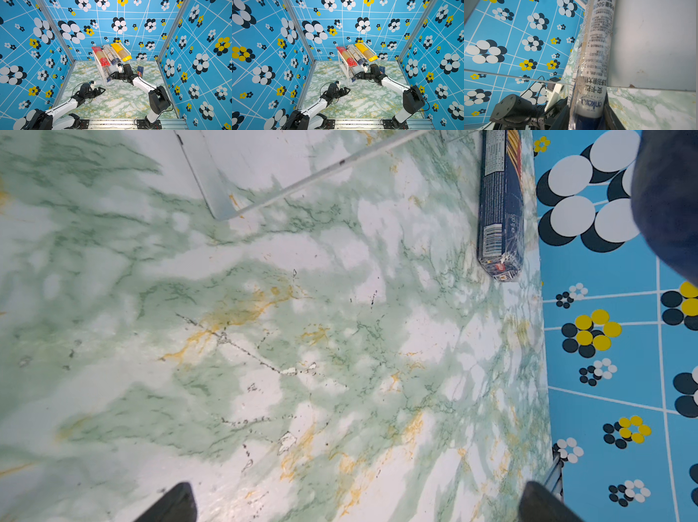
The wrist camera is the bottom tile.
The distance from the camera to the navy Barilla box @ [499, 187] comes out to 414 mm.
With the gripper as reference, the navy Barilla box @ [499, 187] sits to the right.
